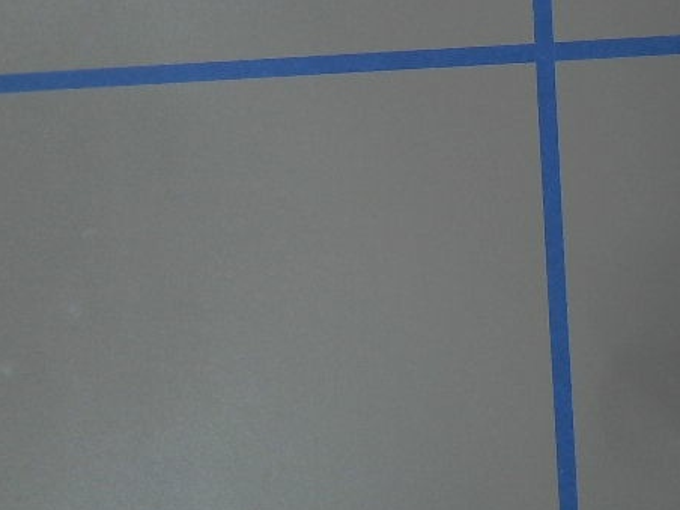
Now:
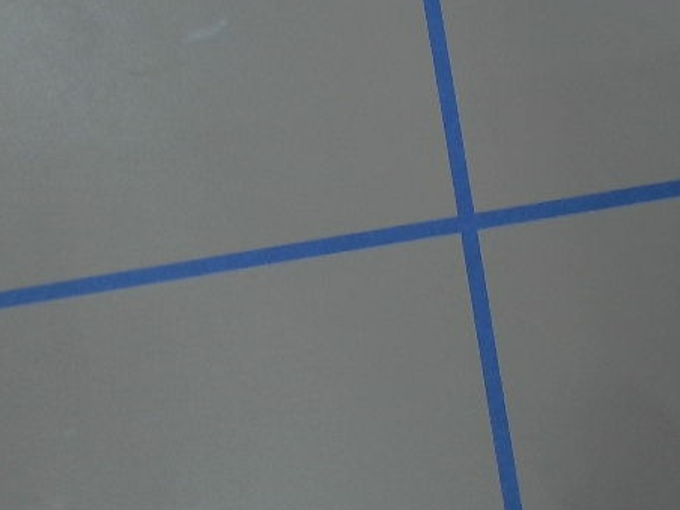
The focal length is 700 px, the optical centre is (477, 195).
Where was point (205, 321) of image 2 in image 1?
[244, 130]
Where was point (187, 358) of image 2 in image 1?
[222, 168]
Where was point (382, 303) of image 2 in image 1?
[442, 130]
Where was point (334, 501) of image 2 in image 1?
[371, 334]
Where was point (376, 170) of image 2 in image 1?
out of view
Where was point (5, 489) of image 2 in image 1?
[14, 288]
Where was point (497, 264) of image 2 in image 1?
[572, 100]
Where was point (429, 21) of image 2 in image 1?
out of view
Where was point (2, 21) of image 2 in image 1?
out of view
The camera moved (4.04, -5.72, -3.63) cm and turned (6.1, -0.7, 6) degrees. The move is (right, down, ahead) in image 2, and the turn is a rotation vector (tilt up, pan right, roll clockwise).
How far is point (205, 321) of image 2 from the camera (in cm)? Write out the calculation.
In image 1: (244, 130)
Lens distortion: small
With the camera's turn undone = (244, 130) rotated by (-6.1, 0.7, -6) degrees = (252, 229)
Disparity in y = 229 - 321 = -92 px
Pixels from centre = 229 - 195 = 34 px
Depth = (focal length * move down - pixels from centre * move ahead) / disparity = (700 * (-5.72) - 34 * (-3.63)) / (-92) = (-4004 - (-123.42)) / (-92) = -3880.58 / (-92) = 42.2 cm
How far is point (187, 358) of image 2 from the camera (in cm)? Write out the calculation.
In image 1: (222, 168)
Lens distortion: small
With the camera's turn undone = (222, 168) rotated by (-6.1, 0.7, -6) degrees = (233, 269)
Disparity in y = 269 - 358 = -89 px
Pixels from centre = 269 - 195 = 74 px
Depth = (focal length * move down - pixels from centre * move ahead) / disparity = (700 * (-5.72) - 74 * (-3.63)) / (-89) = (-4004 - (-268.62)) / (-89) = -3735.38 / (-89) = 42.0 cm
